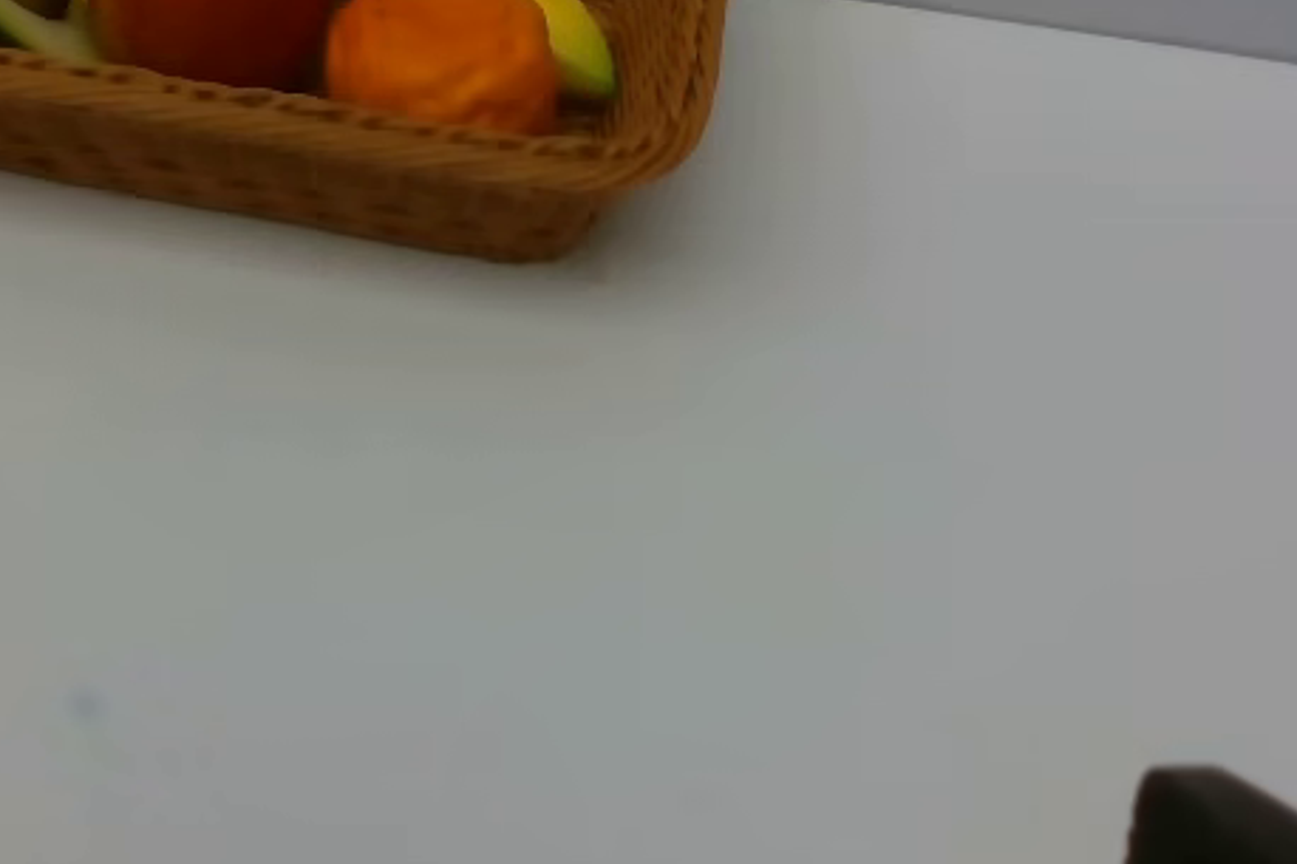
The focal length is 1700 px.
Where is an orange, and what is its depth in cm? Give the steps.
Position in the image: (443, 46)
Edge pixels: (333, 25), (557, 60)
Apparent size = √((557 − 333)² + (60 − 25)²) = 227 px
Physical size ≈ 7.1 cm
Depth = focal length × physical size / apparent size = 1700 × 7.1 / 227 = 53.2 cm
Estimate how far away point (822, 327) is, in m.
0.54
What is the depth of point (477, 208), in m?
0.53
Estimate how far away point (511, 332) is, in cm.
53.6
